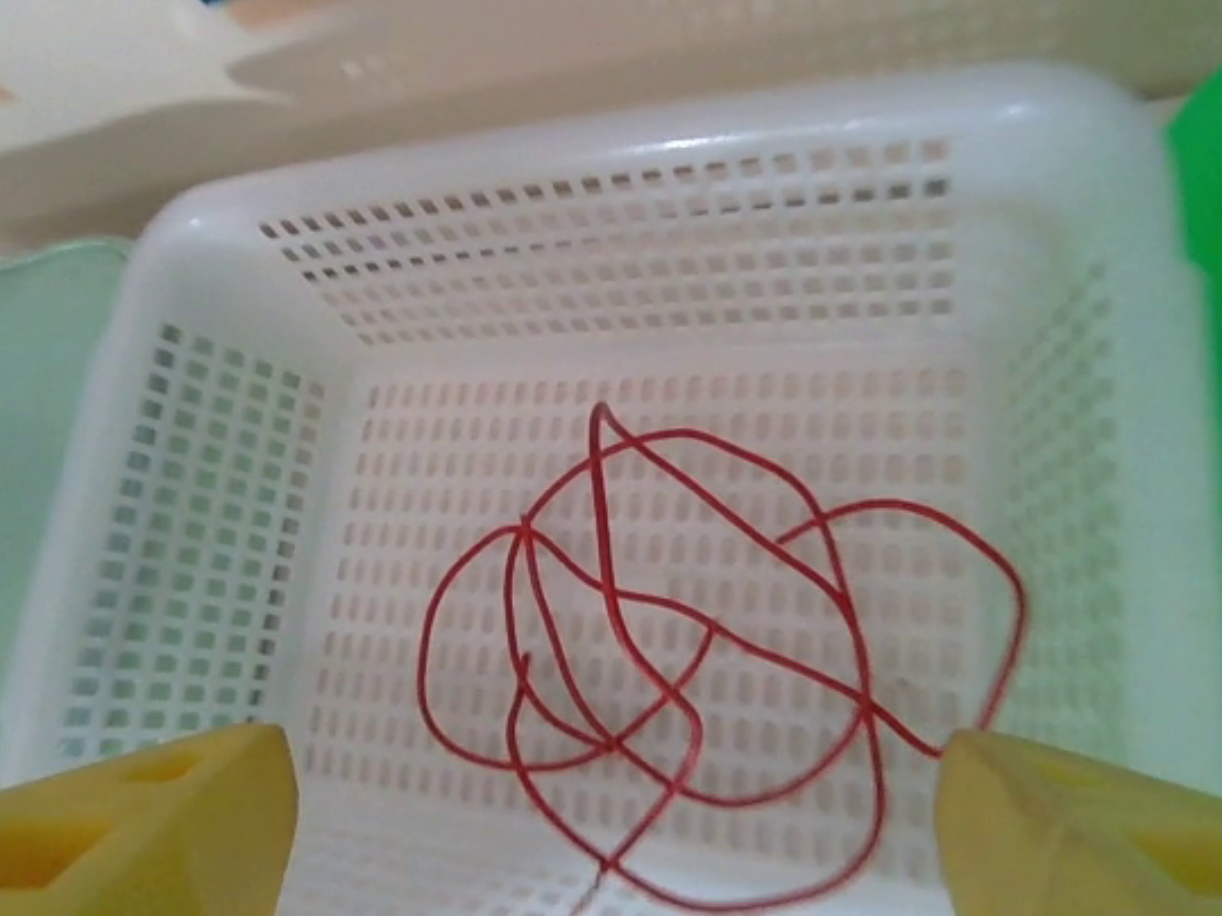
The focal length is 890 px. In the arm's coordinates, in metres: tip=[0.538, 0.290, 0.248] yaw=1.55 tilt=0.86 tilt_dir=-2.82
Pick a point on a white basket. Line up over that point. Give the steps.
White basket: pixel (245, 477)
Spot straight below the gripper: (855, 760)
Error right in the image: about -0.231 m
Error up in the image: about 0.108 m
Image right, in the arm's axes = (cos(yaw), sin(yaw)) = (cos(1.55), sin(1.55)) = (0.021, 1.000)
Image up, in the arm's axes = (-sin(yaw), cos(yaw)) = (-1.000, 0.021)
Move = error right * image right + error up * image up = -0.231 * (0.021, 1.000) + 0.108 * (-1.000, 0.021) = (-0.113, -0.229) m
Goal = tip + move = (0.538, 0.290) + (-0.113, -0.229) = (0.425, 0.061) m
Length of the move = sqrt((-0.113)^2 + (-0.229)^2) = 0.255 m
Lined up before the move (within 0.02 m)? 0.255 >= 0.02, so no
